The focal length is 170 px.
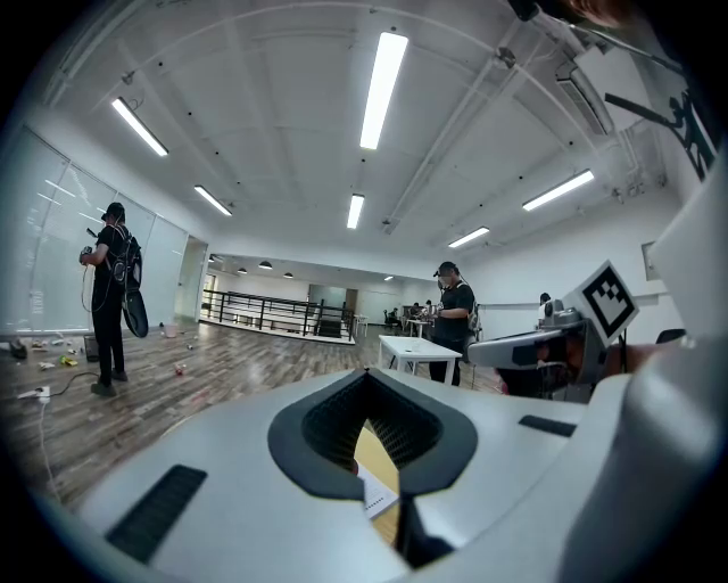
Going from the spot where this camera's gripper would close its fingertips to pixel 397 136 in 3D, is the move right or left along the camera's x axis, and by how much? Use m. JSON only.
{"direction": "right", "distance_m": 0.483}

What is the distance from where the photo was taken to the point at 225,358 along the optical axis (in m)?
2.16

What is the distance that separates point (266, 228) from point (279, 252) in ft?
2.78

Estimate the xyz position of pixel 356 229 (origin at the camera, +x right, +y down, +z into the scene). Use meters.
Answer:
(-0.256, -1.752, 4.916)

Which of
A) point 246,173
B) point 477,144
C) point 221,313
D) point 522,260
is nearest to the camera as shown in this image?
point 477,144

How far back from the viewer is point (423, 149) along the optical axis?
7.348 feet

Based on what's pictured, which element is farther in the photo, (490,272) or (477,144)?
(490,272)

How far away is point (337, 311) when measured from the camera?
5.17m

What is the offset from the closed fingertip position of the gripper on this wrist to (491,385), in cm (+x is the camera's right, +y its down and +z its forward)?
(208.0, 154.5, 213.0)

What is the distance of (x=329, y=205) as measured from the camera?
4.13m

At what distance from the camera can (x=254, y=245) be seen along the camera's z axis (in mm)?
4400

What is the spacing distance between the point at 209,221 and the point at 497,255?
8.20 meters

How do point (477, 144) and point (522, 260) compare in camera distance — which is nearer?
point (477, 144)

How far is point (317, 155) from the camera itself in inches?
103.22

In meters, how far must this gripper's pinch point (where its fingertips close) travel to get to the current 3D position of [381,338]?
1.95

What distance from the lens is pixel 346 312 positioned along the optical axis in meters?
5.07

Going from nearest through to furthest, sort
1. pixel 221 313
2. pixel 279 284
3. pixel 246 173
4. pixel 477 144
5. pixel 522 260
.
pixel 477 144
pixel 246 173
pixel 522 260
pixel 221 313
pixel 279 284

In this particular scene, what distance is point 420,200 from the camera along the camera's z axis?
3.44 metres

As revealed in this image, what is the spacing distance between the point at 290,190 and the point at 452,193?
3.64 metres

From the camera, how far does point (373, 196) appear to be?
365.4 cm

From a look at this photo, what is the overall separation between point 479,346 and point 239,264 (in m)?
6.54

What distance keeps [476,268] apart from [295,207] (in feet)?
18.64

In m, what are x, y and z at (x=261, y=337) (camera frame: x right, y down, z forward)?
(-2.586, 1.216, 3.809)

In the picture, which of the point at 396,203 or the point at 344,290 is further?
the point at 344,290

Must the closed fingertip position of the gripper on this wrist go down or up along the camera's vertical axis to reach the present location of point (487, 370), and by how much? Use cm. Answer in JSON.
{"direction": "down", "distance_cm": 165.4}

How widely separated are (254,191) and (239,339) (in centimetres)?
363.4

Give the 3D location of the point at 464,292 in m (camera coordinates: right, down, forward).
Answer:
(1.057, 0.036, 1.684)
